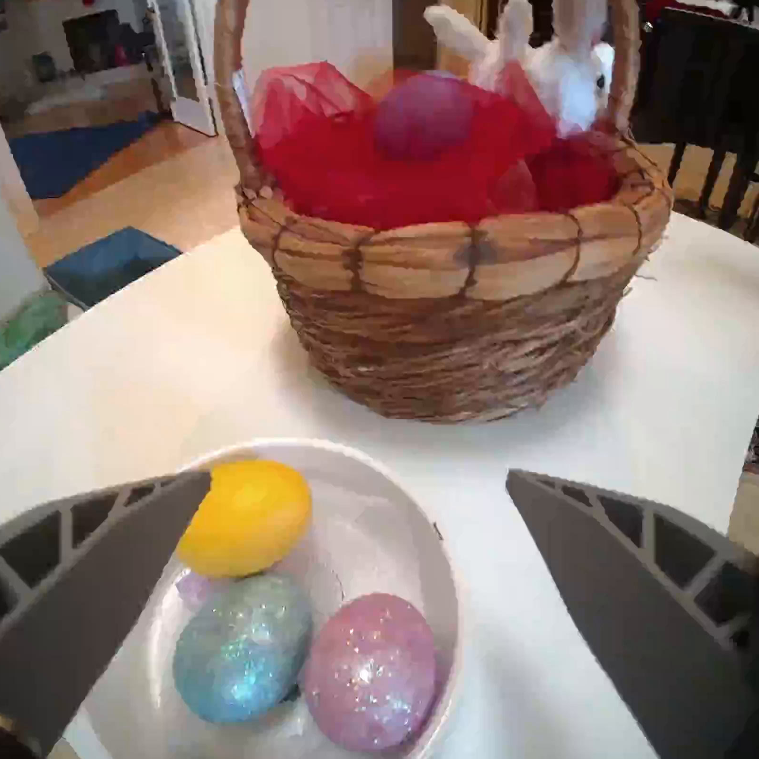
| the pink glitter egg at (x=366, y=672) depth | 12.4 centimetres. |
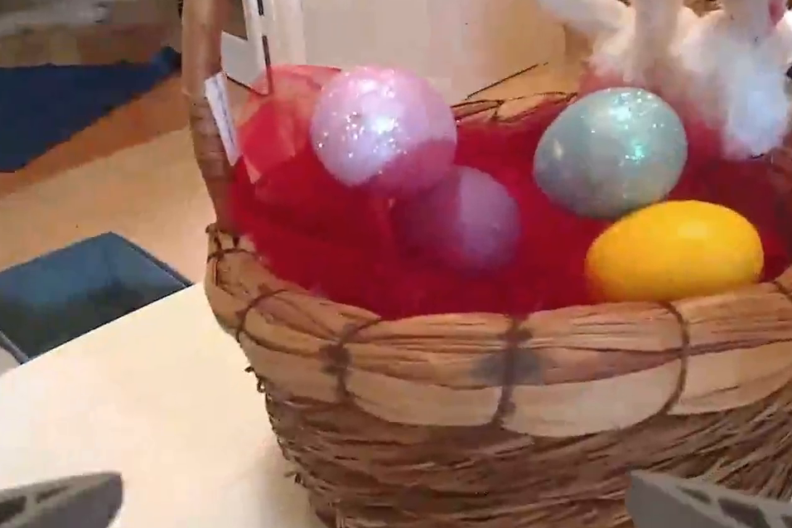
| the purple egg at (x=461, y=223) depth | 25.9 centimetres. |
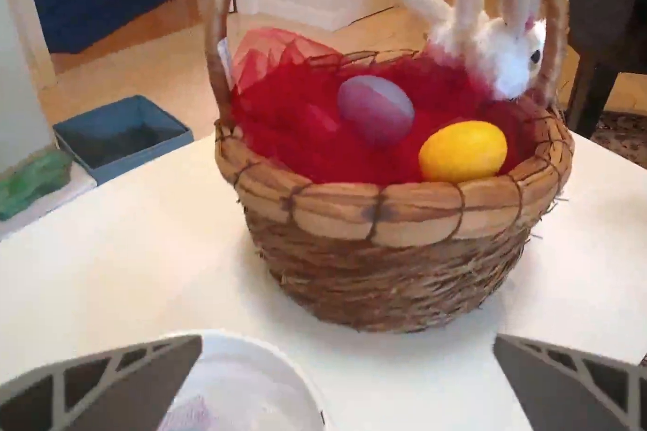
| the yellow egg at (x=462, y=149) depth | 25.4 centimetres. |
